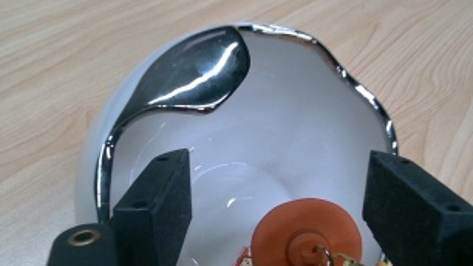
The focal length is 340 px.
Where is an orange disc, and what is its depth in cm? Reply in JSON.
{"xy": [308, 223], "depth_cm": 12.3}
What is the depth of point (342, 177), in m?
0.176
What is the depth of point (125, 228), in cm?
7.1
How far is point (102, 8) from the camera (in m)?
0.271
